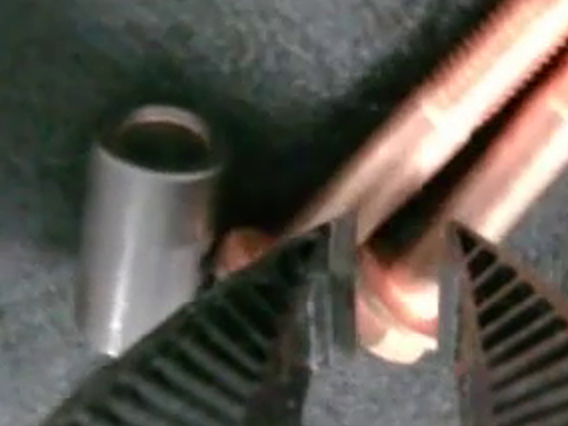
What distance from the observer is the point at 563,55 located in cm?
11.7

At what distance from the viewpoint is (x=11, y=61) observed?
12.3 cm

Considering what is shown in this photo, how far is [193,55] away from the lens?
0.12m

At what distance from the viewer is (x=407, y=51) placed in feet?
0.38

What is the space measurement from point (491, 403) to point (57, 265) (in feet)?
0.26

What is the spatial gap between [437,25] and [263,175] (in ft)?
0.11

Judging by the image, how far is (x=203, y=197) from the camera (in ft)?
0.42

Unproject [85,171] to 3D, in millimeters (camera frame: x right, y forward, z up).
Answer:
(-28, 134, 6)

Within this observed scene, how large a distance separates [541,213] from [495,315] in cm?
3.4

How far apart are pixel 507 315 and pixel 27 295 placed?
3.16 inches

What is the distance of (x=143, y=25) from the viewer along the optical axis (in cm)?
11.8

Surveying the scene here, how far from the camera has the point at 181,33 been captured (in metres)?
0.12

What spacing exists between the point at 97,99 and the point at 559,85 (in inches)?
2.45

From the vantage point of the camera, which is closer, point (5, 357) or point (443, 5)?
point (443, 5)

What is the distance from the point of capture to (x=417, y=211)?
0.446ft

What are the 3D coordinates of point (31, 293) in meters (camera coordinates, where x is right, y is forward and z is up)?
(-0.039, 0.149, -0.012)

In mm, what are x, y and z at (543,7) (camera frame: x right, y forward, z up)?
(32, 107, 25)

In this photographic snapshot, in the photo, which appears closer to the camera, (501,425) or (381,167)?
(501,425)

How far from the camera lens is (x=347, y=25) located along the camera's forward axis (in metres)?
0.11
